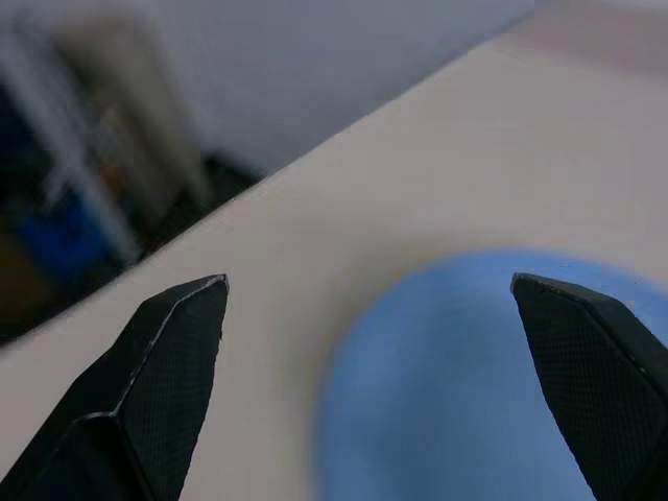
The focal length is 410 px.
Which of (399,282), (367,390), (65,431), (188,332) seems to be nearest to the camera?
(65,431)

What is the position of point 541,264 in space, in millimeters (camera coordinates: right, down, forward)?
(106, 6, 211)

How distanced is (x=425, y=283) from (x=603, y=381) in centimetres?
14.3

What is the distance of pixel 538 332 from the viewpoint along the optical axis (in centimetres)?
9.2

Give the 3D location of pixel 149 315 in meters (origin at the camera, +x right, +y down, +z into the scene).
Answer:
(-0.033, 0.011, 0.073)

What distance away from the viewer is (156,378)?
6.5cm

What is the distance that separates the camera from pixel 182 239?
26.2 cm

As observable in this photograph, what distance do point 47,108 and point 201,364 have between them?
3.338 feet

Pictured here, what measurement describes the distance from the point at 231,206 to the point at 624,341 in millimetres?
248

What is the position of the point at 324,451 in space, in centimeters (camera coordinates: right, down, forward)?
(-0.4, 8.1, 16.7)

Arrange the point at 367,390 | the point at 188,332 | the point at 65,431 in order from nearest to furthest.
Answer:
the point at 65,431 < the point at 188,332 < the point at 367,390

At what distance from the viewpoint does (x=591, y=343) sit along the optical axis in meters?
0.072

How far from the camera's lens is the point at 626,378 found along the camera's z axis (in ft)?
0.208

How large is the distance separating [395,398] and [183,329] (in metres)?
0.128

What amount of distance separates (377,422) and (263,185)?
0.608ft

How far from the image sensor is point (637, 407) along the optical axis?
0.061 meters

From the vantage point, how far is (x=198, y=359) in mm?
82

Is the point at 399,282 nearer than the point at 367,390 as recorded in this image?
No

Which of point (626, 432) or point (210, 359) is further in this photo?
point (210, 359)

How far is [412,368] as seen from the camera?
189mm

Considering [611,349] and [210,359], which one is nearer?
[611,349]

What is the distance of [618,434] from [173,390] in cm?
7.3

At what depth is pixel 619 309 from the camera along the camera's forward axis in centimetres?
7.4
